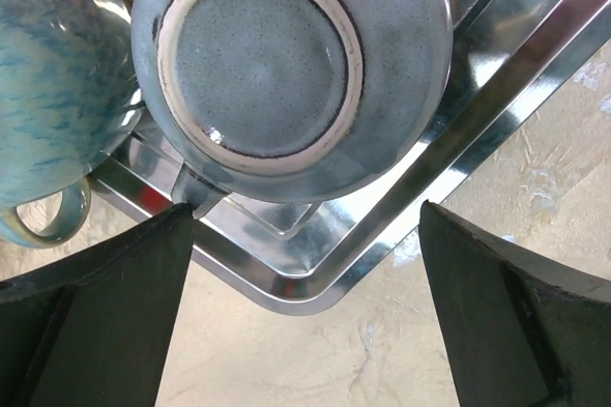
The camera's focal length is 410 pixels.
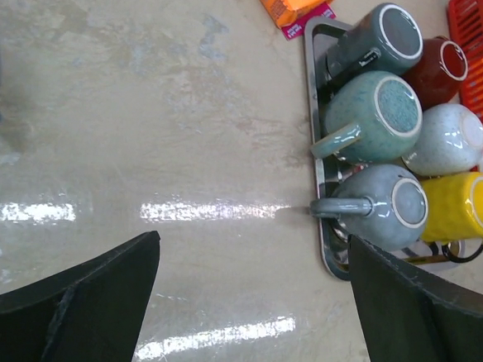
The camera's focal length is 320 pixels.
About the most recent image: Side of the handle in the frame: right.
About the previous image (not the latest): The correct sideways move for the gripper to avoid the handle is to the right.
